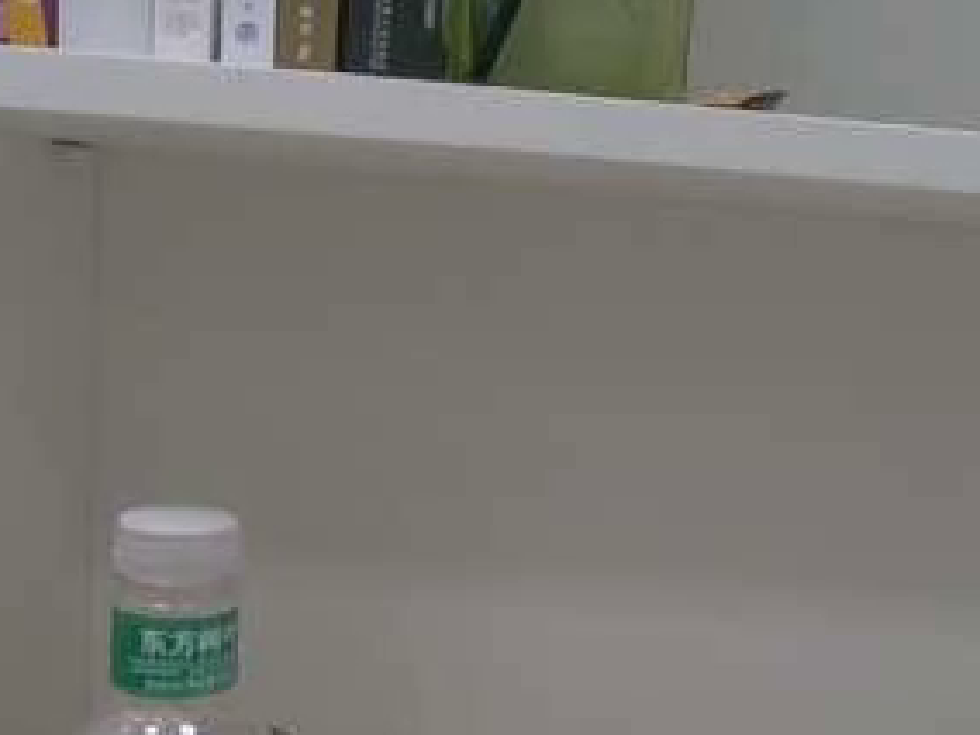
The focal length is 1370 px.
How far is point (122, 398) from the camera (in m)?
0.643
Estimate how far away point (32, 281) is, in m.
0.556
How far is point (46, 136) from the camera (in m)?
0.533
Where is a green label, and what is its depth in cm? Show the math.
Pixel: (163, 657)
Edge pixels: (112, 655), (236, 655)
Size in pixels = 236 − 112 = 124 px
Physical size ≈ 3.9 cm
Distance from the camera = focal length × physical size / size in pixels = 1370 × 3.9 / 124 = 43.1 cm
